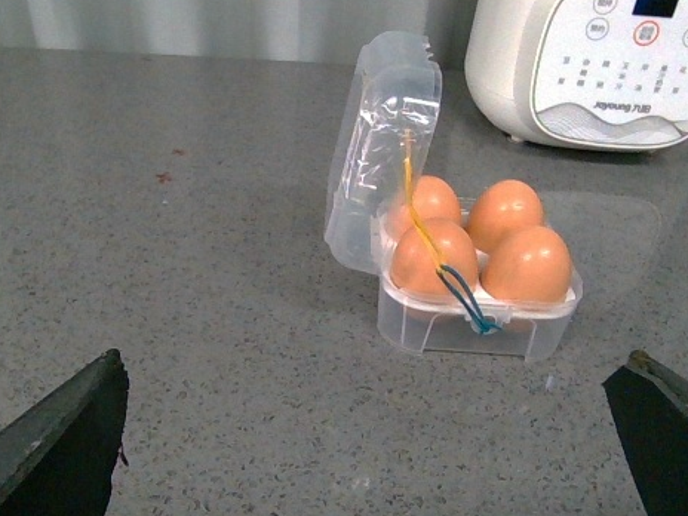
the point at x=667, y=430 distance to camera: 0.089 meters.
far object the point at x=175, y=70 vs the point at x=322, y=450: The point at x=175, y=70.
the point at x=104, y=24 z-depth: 0.716 meters.
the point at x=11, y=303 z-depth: 0.309 meters.
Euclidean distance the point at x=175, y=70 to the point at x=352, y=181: 0.511 meters.
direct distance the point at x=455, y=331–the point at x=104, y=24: 0.642 meters.
